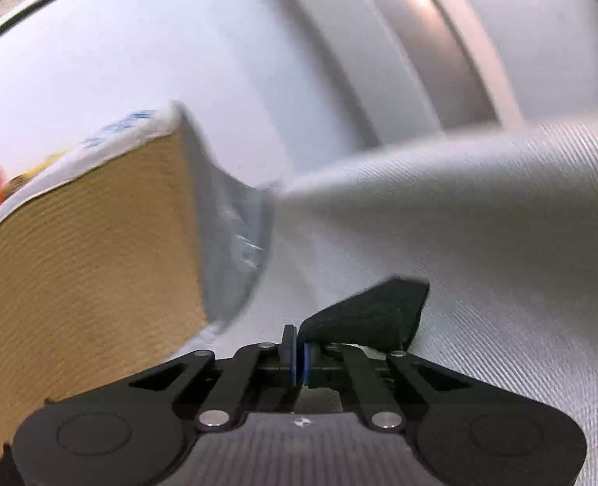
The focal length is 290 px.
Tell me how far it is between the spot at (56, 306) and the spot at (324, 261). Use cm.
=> approximately 39.2 cm
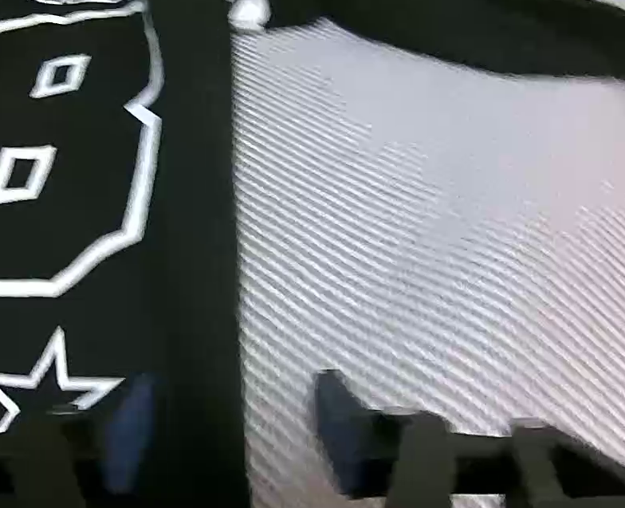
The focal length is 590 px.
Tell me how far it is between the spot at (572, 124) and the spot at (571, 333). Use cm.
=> approximately 12.9 cm
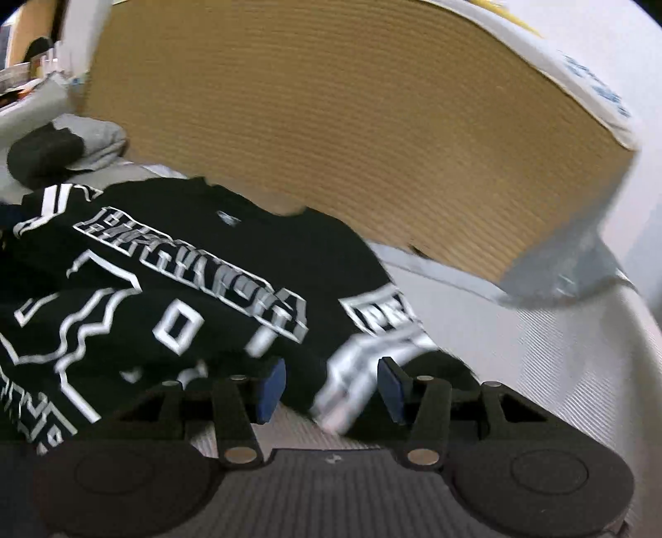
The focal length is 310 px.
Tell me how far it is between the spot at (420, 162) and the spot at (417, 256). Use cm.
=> approximately 13.0 cm
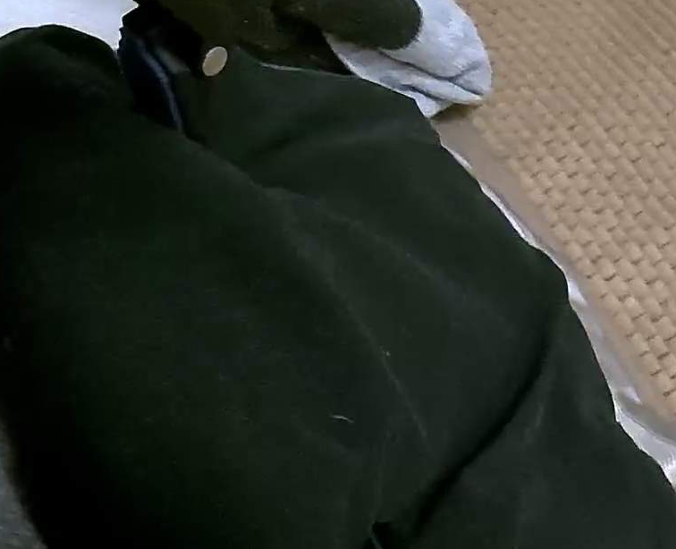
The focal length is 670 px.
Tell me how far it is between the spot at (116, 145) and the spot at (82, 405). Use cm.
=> approximately 5.1 cm
